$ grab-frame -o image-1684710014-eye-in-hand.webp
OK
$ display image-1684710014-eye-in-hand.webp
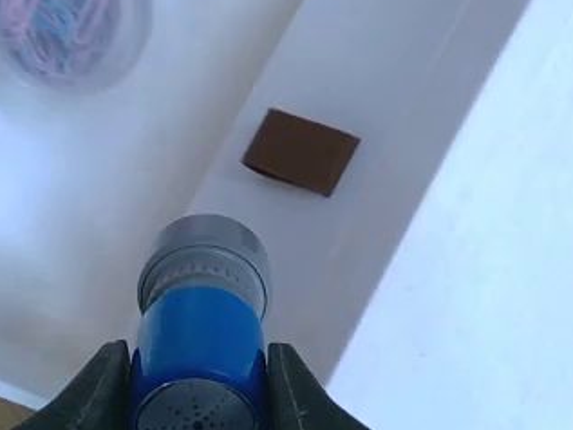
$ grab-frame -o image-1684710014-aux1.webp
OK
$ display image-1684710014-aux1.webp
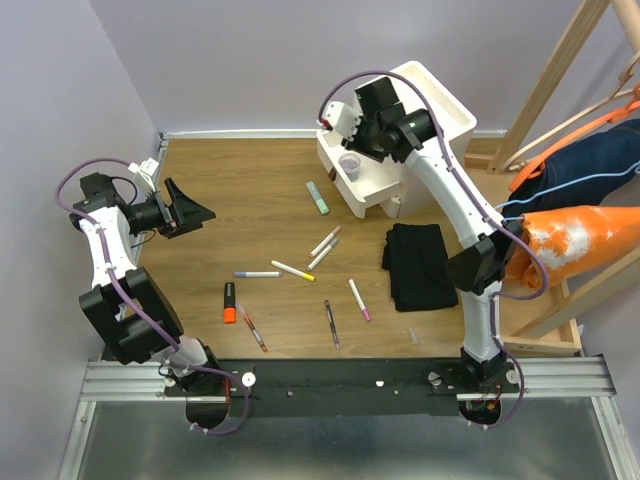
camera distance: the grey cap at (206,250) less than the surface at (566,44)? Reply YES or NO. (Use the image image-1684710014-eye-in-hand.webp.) YES
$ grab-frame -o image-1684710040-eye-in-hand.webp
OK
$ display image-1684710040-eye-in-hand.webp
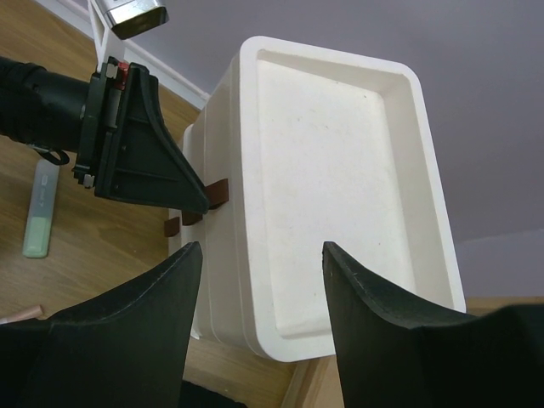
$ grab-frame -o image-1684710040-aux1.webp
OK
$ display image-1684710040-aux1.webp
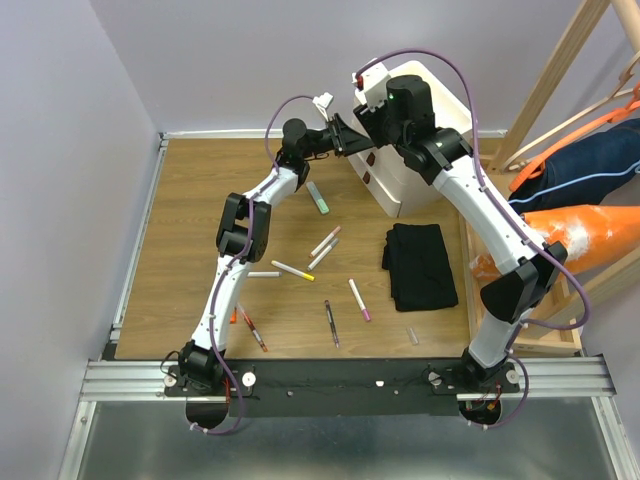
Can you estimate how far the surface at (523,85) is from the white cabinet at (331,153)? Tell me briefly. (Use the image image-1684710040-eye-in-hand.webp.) Around 10.0 in, point to point.
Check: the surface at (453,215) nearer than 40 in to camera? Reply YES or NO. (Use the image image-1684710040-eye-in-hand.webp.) YES
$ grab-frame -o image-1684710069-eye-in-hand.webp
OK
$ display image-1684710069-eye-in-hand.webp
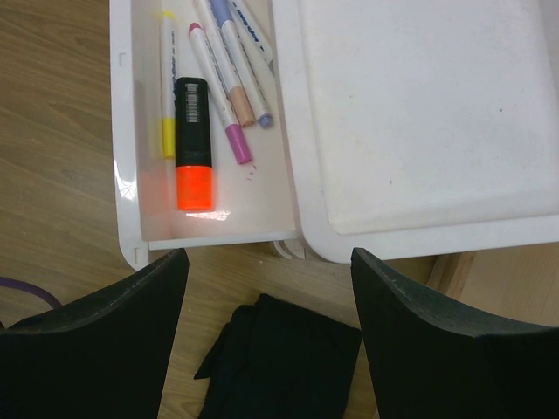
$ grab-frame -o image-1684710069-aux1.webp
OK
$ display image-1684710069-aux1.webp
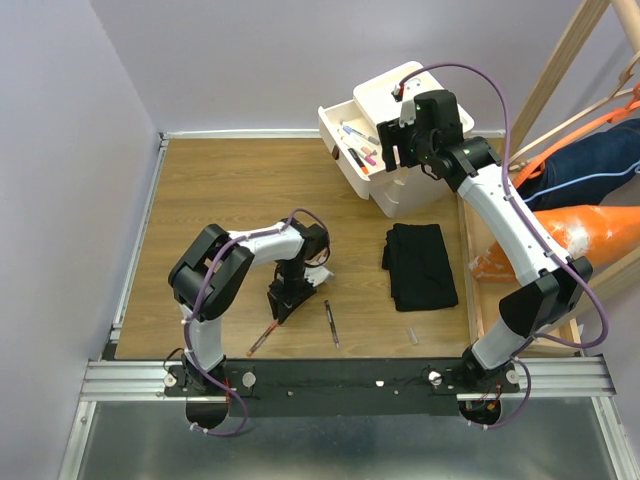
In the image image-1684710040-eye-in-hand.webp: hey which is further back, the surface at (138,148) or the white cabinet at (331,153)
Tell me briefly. The white cabinet at (331,153), I'd say.
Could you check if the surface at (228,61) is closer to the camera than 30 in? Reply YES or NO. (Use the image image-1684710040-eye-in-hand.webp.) YES
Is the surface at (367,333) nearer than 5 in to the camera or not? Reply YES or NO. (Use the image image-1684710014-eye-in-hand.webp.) NO
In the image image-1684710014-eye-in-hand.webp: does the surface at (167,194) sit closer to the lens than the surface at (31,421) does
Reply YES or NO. NO
